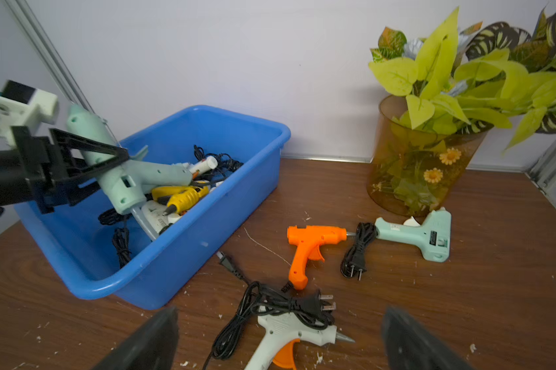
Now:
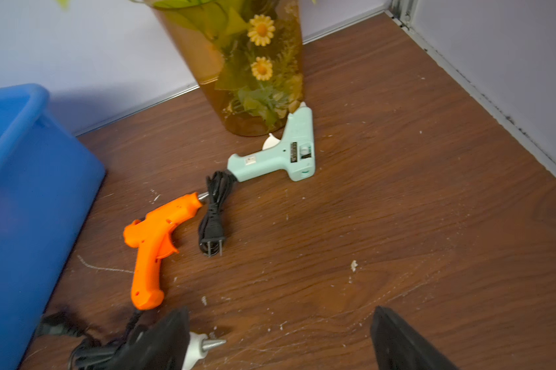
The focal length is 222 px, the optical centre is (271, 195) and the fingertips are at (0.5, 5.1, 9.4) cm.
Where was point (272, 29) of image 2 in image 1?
[457, 158]
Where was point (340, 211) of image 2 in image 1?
[465, 301]
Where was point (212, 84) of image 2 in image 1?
[375, 165]
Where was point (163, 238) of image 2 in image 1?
[314, 247]
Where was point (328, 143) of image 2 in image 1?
[458, 245]
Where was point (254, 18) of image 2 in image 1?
[450, 149]
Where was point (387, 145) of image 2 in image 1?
[518, 272]
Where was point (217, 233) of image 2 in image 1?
[361, 263]
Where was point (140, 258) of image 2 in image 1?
[299, 251]
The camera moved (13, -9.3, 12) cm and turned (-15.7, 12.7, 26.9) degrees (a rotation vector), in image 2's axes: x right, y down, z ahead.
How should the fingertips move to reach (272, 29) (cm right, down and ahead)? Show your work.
In image 1: (457, 158)
Lens distortion: small
With the camera's turn undone = (457, 158) rotated by (15.7, -12.7, -26.9) degrees = (356, 31)
Parallax in x = 356 - 272 = 84 px
Pixels from centre = 356 - 271 = 85 px
Depth = (focal length * move right - pixels from centre * move ahead) / parallax = (222 * 13 - 85 * 12) / 84 = (2886 - 1020) / 84 = 1866 / 84 = 22.2 cm
Right of the camera ~ 0.0 cm
Down from the camera ~ -15.6 cm
Offset = (right, down, depth) - fingertips = (0.0, -15.6, 22.2) - (0.5, 5.1, 9.4) = (-0.5, -20.7, 12.8) cm
If I closed now, would that point be between the fingertips? no
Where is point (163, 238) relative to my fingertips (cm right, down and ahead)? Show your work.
In image 1: (314, 247)
Lens distortion: small
With the camera's turn undone = (314, 247) rotated by (15.7, -12.7, -26.9) degrees = (270, 174)
Parallax in x = 270 - 163 = 107 px
Pixels from centre = 270 - 271 = -1 px
Depth = (focal length * move right - pixels from centre * move ahead) / parallax = (222 * 13 - (-1) * 12) / 107 = (2886 - (-12)) / 107 = 2898 / 107 = 27.1 cm
Right of the camera ~ -13.3 cm
Down from the camera ~ 4.9 cm
Offset = (right, down, depth) - fingertips = (-13.3, 4.9, 27.1) - (0.5, 5.1, 9.4) = (-13.8, -0.2, 17.7) cm
If I closed now, would that point be between the fingertips? no
